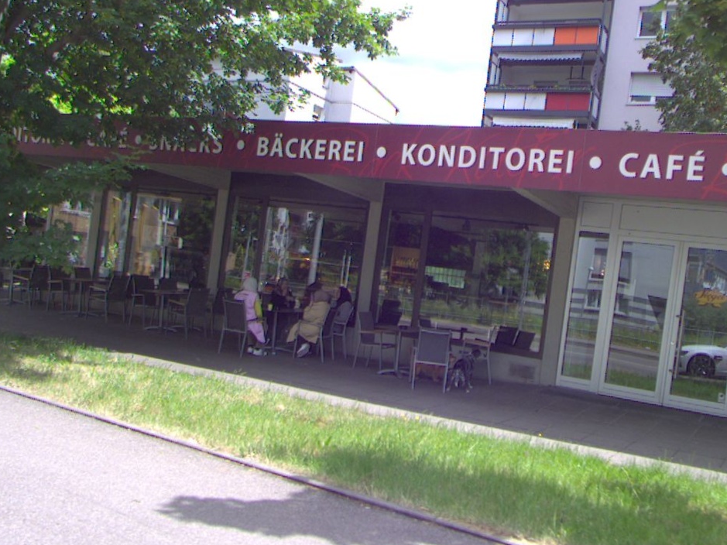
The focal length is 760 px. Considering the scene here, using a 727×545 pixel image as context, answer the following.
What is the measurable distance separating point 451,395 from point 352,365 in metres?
2.63

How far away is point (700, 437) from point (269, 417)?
5.62 meters

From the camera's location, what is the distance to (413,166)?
1059cm

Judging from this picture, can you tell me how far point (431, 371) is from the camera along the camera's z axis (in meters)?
12.1

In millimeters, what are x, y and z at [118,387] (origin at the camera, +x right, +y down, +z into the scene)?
(-2431, 1119, 7847)

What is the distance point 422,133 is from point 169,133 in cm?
360

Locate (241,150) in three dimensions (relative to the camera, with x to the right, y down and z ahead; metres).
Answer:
(-1.86, -1.81, 12.14)

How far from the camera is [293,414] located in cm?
830

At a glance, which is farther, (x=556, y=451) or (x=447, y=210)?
(x=447, y=210)

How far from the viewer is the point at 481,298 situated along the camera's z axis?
1861 cm

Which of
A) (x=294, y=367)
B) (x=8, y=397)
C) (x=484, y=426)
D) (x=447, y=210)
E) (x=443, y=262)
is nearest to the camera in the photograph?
(x=8, y=397)

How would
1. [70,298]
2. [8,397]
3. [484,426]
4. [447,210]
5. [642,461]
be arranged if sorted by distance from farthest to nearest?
[70,298] > [447,210] > [484,426] > [642,461] > [8,397]

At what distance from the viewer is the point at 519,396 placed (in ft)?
36.9

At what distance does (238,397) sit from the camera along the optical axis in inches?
339

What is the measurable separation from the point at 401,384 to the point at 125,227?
38.1ft

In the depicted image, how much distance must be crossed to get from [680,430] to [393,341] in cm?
549

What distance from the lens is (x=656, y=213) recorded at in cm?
1151

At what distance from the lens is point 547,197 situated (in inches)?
426

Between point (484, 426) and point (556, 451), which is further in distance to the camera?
point (484, 426)

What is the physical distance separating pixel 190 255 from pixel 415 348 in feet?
39.1

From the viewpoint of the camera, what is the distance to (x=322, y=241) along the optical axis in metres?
21.5

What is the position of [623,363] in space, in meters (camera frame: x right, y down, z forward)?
(5.21, 1.75, 14.83)

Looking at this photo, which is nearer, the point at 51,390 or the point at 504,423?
the point at 51,390
